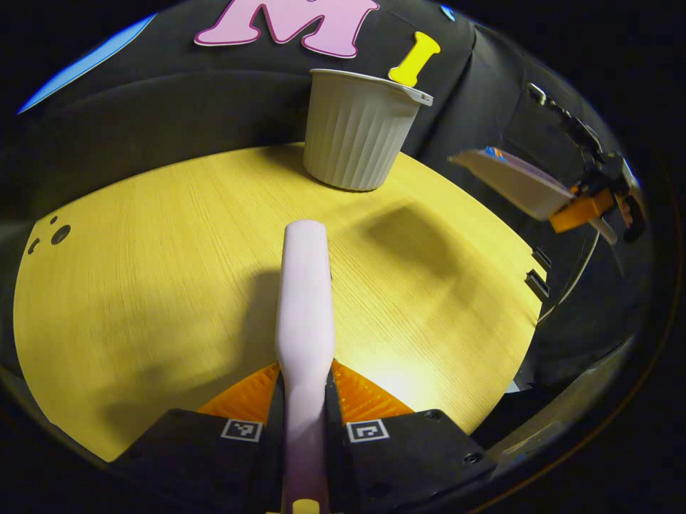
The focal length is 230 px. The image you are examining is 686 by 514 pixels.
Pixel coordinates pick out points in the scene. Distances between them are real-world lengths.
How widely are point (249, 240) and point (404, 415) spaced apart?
0.245 metres

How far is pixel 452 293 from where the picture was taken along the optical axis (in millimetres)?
270

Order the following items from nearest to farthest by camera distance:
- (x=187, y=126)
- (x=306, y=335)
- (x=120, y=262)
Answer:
(x=306, y=335), (x=120, y=262), (x=187, y=126)

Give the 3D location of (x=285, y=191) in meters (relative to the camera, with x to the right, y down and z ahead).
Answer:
(-0.085, -0.114, 0.327)

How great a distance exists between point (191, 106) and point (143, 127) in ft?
0.272

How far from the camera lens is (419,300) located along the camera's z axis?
0.251 meters

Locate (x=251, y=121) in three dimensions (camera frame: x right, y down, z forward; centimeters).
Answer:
(-15.3, -28.4, 32.4)

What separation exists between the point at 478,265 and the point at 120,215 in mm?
566

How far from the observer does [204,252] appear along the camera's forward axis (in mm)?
224

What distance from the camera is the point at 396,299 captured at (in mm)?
243

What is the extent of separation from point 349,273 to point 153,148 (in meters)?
0.371

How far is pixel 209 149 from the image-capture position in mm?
319

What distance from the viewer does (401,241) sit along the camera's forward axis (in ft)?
1.015

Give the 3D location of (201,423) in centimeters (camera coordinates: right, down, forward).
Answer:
(-5.1, 7.4, 5.2)

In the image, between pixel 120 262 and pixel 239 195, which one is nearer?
pixel 120 262

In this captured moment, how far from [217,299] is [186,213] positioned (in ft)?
0.524

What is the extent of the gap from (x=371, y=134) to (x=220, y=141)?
26.6 cm

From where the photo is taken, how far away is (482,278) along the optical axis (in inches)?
12.18

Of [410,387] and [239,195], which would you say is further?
[239,195]

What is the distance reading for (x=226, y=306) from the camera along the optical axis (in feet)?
0.620

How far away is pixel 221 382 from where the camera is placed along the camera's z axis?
140 millimetres

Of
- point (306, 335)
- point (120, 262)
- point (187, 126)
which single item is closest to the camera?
point (306, 335)

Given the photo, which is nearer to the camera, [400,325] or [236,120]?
[400,325]
